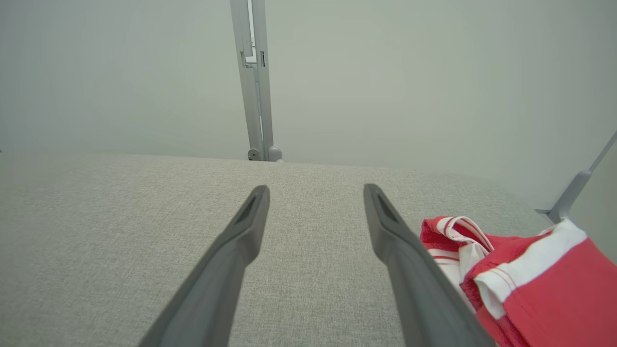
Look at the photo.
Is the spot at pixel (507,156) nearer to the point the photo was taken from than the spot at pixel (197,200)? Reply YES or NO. NO
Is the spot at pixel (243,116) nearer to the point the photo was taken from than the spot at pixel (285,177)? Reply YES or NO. NO
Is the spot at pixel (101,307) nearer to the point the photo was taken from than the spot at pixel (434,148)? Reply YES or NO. YES
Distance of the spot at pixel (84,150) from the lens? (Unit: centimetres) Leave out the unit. 71
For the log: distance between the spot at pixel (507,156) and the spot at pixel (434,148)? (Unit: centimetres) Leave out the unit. 20
